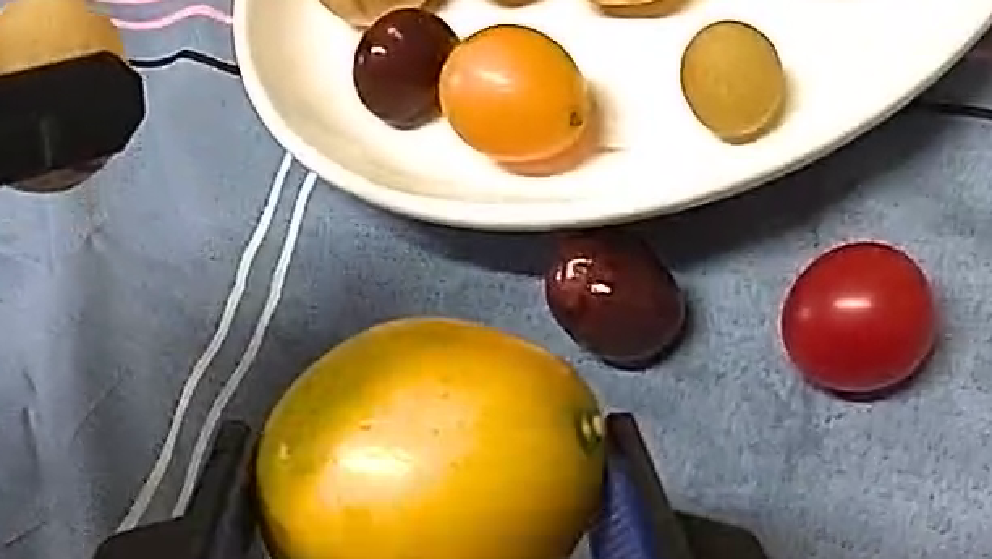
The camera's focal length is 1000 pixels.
Were both items moved onto the same ray from the camera without changing their distances, which would be the occluder, the dark wrinkled fruit at <612, 294> or the yellow fruit at <432, 462>? Answer in JSON.
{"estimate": "the yellow fruit"}
In a depth image where larger numbers mean farther from the camera, which would have the smaller value, the dark wrinkled fruit at <612, 294> or the yellow fruit at <432, 462>? Answer in JSON.
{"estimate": "the yellow fruit"}
Would denying that the yellow fruit at <432, 462> is to the left of the red tomato at <855, 323> be a mistake? Answer in JSON.
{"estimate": "yes"}
If a scanner read the photo column by column starting from the right, which would it reach first: the dark wrinkled fruit at <612, 294> or the red tomato at <855, 323>? Answer in JSON.
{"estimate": "the red tomato"}
Facing the camera, which way do I nudge the dark wrinkled fruit at <612, 294> so it gets nearer the yellow fruit at <432, 462>, my left or right? Answer in JSON.
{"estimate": "right"}
